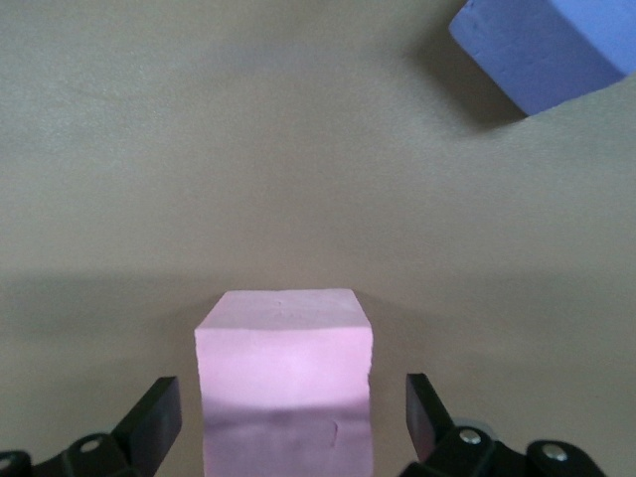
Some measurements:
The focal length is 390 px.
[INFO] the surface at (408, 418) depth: 0.143 m
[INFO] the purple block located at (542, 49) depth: 0.144 m
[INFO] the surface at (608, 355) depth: 0.204 m
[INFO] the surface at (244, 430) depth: 0.133 m
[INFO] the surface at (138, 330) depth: 0.198 m
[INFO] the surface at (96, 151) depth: 0.188 m
